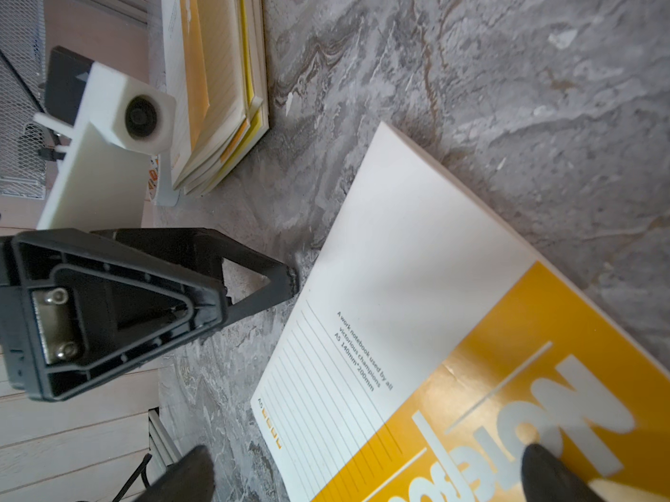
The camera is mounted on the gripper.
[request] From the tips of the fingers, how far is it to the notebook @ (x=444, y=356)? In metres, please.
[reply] The distance from the fingertips to the notebook @ (x=444, y=356) is 0.045 metres.
